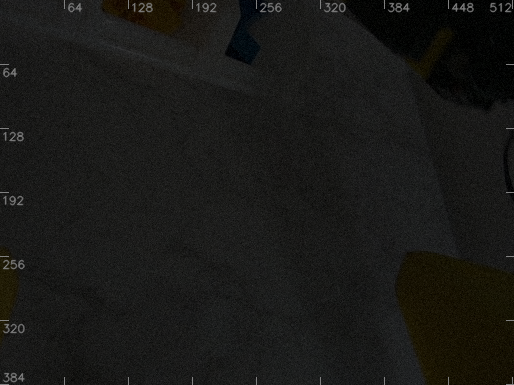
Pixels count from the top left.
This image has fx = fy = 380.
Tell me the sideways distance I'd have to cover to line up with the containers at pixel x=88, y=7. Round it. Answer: 4 inches left
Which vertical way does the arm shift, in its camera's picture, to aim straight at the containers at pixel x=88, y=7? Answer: up
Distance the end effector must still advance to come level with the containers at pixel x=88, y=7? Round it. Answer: 9 inches
